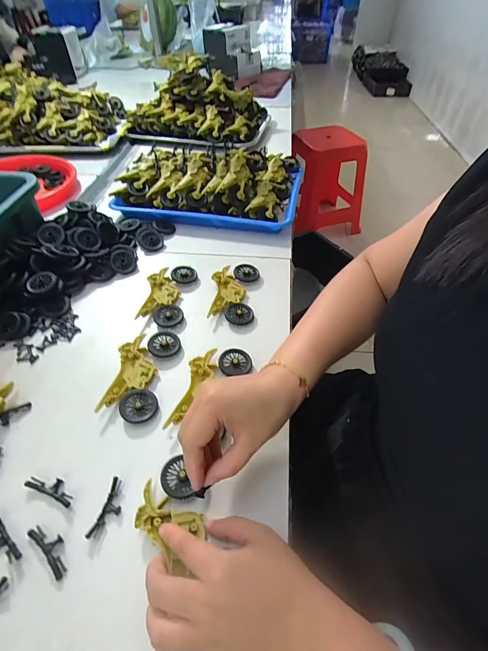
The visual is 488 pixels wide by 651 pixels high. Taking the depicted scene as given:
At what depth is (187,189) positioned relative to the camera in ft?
1.975

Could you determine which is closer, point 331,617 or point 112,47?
point 331,617

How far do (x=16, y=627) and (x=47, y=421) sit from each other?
0.540 ft

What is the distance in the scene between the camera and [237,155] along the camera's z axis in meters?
0.592

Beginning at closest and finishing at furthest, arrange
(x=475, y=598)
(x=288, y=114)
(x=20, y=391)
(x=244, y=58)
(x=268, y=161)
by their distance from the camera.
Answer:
(x=20, y=391) → (x=475, y=598) → (x=268, y=161) → (x=288, y=114) → (x=244, y=58)

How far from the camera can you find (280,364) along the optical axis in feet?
1.018

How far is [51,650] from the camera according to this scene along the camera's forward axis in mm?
232

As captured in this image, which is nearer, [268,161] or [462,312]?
[462,312]

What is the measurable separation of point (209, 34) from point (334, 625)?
1436 millimetres

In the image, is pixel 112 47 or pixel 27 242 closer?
pixel 27 242

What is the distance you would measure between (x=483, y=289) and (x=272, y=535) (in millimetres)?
223

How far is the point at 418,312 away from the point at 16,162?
874 mm

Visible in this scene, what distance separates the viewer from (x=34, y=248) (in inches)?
18.71

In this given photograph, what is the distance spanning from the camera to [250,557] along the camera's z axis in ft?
0.750

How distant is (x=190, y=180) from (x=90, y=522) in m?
0.519

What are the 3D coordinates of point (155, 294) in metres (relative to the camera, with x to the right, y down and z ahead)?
(-0.122, -0.042, 0.466)

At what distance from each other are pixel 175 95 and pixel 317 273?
3.171 ft

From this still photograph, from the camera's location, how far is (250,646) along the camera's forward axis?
210mm

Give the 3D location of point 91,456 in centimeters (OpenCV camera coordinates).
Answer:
(-14.6, 12.6, 32.4)

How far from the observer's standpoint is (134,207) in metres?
0.595

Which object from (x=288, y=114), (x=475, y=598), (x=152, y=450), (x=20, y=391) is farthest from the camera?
(x=288, y=114)

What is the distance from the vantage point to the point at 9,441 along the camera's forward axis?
333mm

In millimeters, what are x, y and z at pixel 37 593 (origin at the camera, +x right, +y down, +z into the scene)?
(-155, 201, 253)
